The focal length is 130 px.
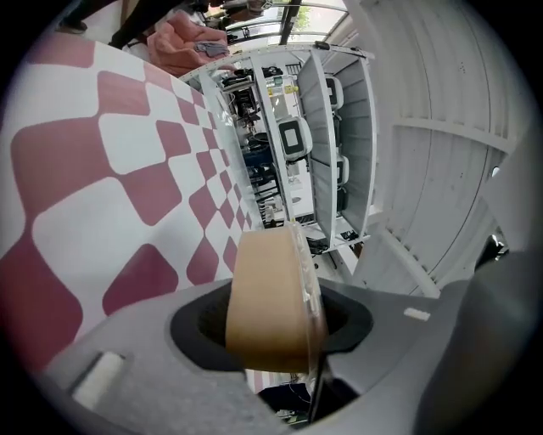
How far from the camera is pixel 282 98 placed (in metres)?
5.402

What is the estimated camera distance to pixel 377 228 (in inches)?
87.36

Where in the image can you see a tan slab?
(270, 298)

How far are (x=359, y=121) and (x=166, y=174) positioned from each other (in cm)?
157.9

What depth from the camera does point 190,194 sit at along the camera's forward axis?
20.7cm

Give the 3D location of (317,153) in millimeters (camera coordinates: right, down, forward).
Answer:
(509, -689, 1287)

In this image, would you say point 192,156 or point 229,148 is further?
point 229,148

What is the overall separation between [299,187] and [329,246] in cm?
421.1

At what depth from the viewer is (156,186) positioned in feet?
0.436

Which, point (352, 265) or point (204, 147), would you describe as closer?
point (204, 147)

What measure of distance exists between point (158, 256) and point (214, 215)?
169 millimetres

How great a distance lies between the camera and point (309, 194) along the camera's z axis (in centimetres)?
491.6

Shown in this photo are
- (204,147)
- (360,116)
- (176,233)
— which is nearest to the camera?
(176,233)

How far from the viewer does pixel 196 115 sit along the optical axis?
25.7 centimetres

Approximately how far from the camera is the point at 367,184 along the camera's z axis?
116.0 centimetres

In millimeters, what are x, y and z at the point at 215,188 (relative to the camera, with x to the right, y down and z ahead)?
(-146, -72, 313)

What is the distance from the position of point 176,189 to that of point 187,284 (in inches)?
5.62

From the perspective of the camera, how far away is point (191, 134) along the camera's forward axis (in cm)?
23.1
